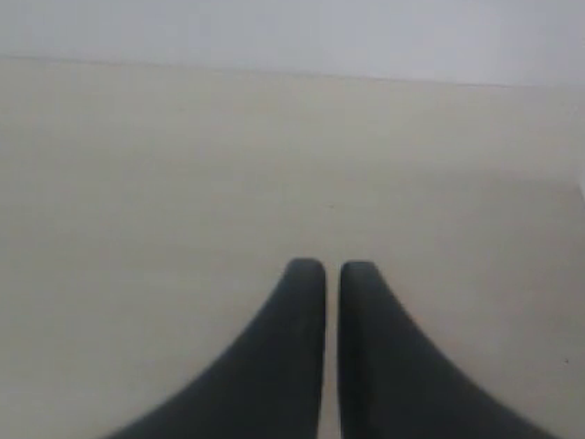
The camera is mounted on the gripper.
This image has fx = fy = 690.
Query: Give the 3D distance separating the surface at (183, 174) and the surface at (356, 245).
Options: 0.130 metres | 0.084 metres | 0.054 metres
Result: 0.130 metres
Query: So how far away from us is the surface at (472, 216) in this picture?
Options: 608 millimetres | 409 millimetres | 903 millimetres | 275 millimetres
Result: 409 millimetres
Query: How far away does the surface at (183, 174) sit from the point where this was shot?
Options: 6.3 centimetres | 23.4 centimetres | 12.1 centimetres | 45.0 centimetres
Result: 45.0 centimetres
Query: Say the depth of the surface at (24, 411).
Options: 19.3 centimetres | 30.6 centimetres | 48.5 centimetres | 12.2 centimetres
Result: 30.6 centimetres
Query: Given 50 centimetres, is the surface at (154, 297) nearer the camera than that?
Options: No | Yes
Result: Yes
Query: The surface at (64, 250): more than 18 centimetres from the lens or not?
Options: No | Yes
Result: Yes
